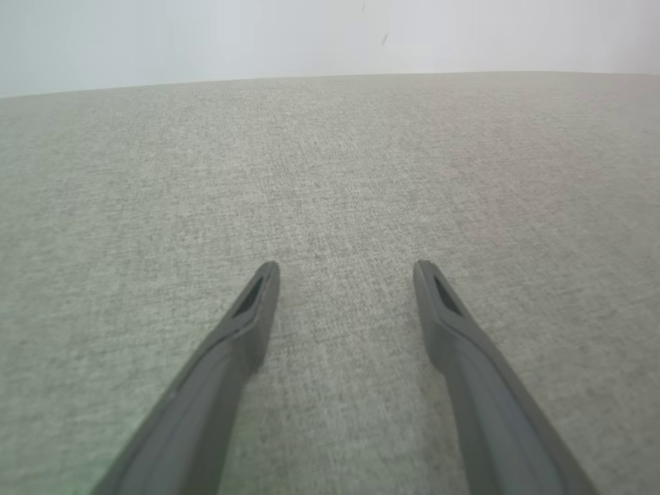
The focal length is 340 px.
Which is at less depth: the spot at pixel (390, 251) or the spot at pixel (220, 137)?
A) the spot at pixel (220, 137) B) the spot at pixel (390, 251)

B

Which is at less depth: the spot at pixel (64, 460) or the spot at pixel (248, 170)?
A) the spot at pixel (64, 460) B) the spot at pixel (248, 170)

A

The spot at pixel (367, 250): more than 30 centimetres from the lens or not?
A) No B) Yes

A

